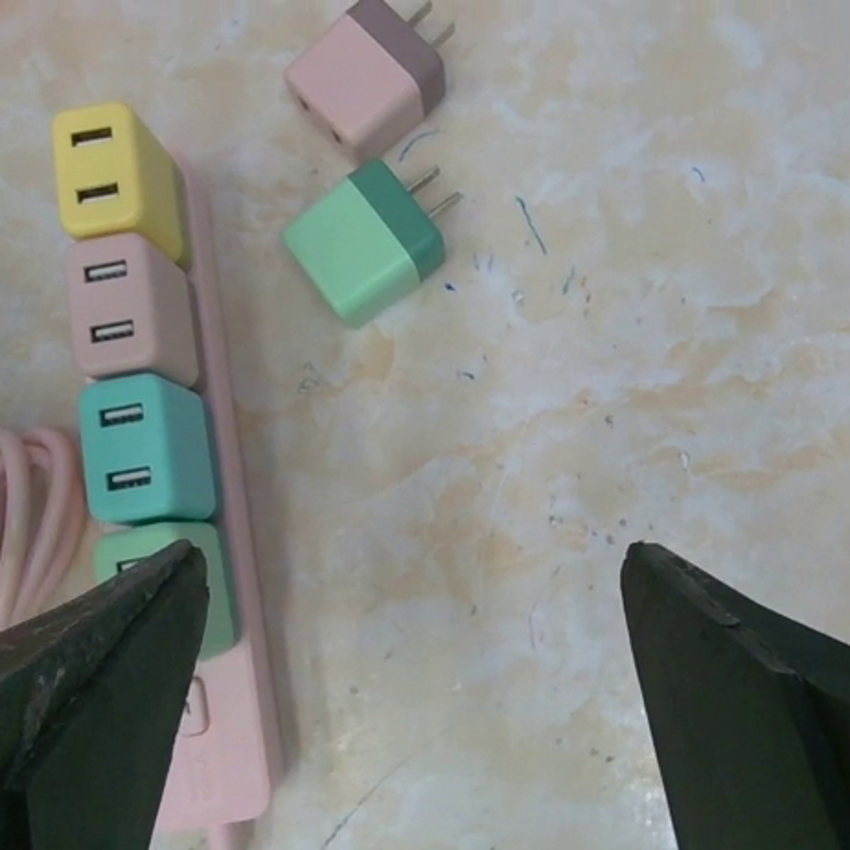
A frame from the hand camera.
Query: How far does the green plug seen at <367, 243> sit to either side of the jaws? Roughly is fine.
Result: In the left-right direction, the green plug seen at <367, 243> is displaced from the claw by 2 cm left.
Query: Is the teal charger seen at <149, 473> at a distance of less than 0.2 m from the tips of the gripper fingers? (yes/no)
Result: yes
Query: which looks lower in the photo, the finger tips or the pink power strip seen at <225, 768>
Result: In the photo, the pink power strip seen at <225, 768> appears lower than the finger tips.
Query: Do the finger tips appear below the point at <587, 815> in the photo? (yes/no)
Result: No.
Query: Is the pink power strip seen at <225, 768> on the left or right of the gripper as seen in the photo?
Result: The lateral correction needed for the pink power strip seen at <225, 768> is to the left.
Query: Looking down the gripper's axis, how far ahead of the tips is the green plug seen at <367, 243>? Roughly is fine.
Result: Counting only the direction the gripper points, the green plug seen at <367, 243> is ahead of the jaw tips by 15 cm.
